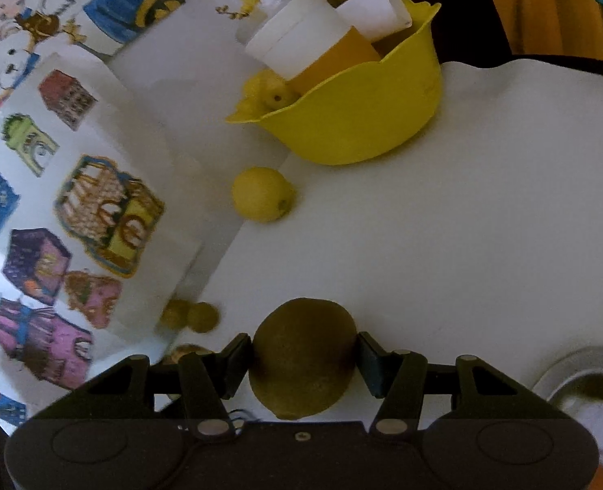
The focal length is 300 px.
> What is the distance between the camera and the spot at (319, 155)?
263 millimeters.
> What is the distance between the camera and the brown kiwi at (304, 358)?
125 millimeters.
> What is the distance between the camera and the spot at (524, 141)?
180 millimeters.
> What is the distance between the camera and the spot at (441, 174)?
214 millimeters.
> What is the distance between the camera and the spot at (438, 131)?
242 millimeters.
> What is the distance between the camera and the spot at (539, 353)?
111 millimeters.
